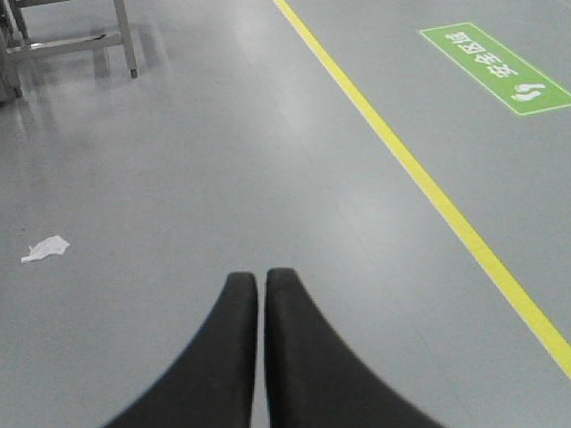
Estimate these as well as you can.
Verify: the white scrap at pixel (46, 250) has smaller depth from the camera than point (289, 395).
no
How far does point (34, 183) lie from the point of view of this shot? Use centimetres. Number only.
174.0
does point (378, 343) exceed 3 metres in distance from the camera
no
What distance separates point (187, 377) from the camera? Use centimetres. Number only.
7.8
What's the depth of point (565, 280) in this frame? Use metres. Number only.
1.432
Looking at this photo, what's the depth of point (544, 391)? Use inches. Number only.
47.8
